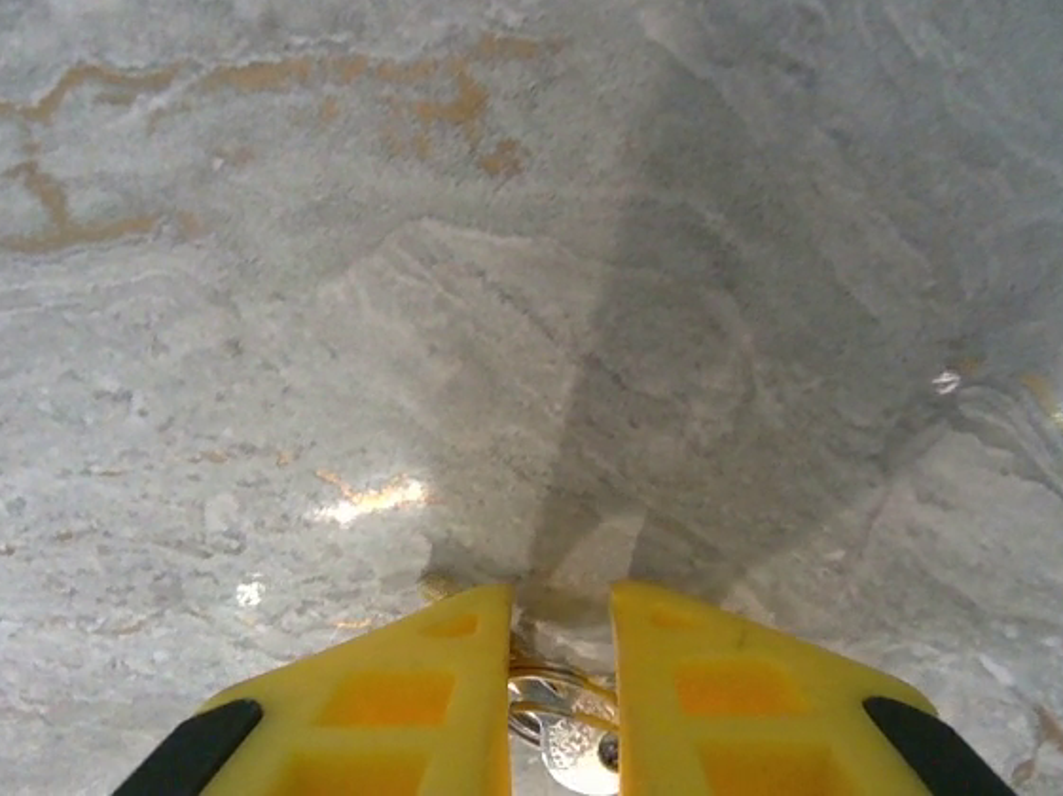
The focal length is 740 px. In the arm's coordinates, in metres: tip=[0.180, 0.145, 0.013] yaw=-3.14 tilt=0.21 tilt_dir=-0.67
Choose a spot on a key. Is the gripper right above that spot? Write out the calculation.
Key: pixel (565, 732)
Going straight down, the gripper lands at: (567, 607)
Gap right in the image: about -0.001 m
Gap up in the image: about -0.021 m
Image right, in the arm's axes = (cos(yaw), sin(yaw)) = (cos(-3.14), sin(-3.14)) = (-1.000, -0.002)
Image up, in the arm's axes = (-sin(yaw), cos(yaw)) = (0.002, -1.000)
Move = gap right * image right + gap up * image up = -0.001 * (-1.000, -0.002) + (-0.021) * (0.002, -1.000) = (0.001, 0.021) m
New position = tip + move = (0.180, 0.145) + (0.001, 0.021) = (0.181, 0.166) m
Distance to move = sqrt(0.001^2 + 0.021^2) = 0.021 m
Lined up (within 0.02 m)? 0.021 >= 0.02, so no
